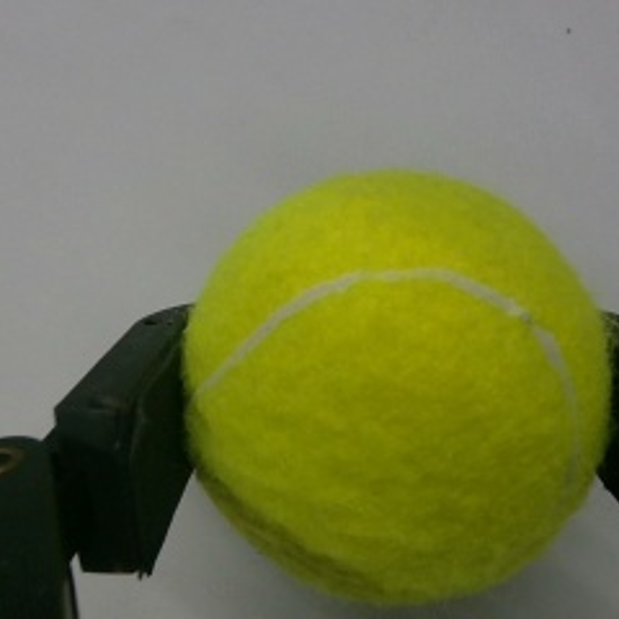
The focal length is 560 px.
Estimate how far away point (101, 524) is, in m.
0.066
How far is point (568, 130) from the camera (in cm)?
17.8
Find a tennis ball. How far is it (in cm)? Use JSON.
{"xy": [395, 370], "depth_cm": 5.1}
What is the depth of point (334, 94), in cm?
18.8
